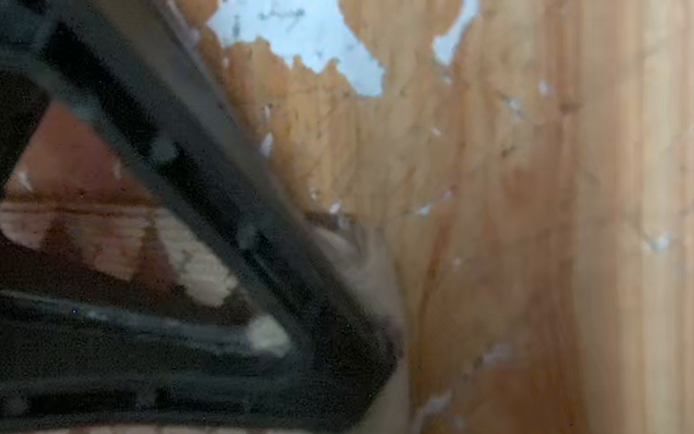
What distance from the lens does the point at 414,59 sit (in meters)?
0.09

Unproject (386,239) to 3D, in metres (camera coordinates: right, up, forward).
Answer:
(0.007, -0.004, 0.100)

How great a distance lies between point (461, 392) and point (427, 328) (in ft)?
0.04

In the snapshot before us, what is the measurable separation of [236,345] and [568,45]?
63 mm

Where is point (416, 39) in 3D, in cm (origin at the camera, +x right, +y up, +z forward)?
(1.1, 2.6, 9.3)

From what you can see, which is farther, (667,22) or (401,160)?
(401,160)

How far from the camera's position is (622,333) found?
8.2cm

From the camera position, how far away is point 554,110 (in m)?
0.08

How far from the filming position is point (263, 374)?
0.283 feet

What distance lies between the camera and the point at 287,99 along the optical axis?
10.8cm

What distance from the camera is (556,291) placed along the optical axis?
0.09 meters

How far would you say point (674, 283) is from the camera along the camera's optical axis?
0.08 m

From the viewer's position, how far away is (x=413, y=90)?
0.311 feet

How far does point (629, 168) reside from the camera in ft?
0.26

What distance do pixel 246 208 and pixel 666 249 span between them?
0.180 ft

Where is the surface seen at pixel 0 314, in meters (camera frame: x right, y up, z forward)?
(-0.047, -0.012, 0.083)

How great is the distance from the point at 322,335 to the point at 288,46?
49 mm

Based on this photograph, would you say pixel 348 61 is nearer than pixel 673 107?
No

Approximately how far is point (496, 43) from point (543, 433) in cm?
5.5
